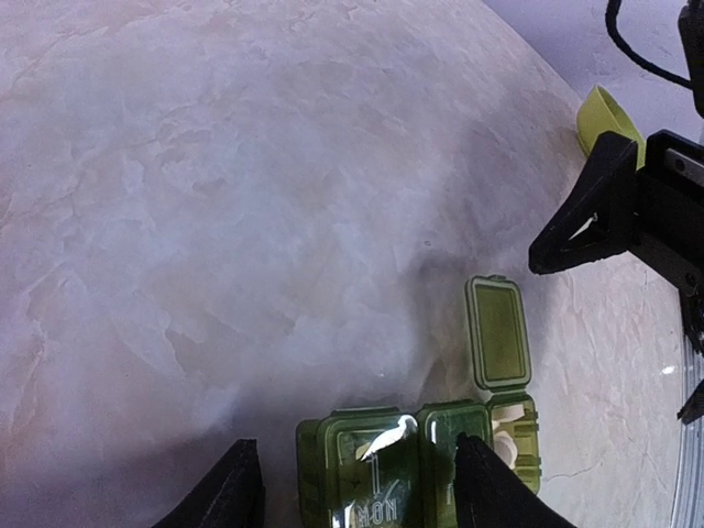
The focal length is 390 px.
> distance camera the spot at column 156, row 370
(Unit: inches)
3.7 in
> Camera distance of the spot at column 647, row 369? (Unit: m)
0.236 m
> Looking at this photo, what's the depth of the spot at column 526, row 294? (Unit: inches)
7.3 in
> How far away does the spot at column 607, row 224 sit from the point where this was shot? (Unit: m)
0.148 m
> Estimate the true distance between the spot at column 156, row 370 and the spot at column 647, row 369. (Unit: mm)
321 mm
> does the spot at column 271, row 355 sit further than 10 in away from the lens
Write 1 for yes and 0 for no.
0
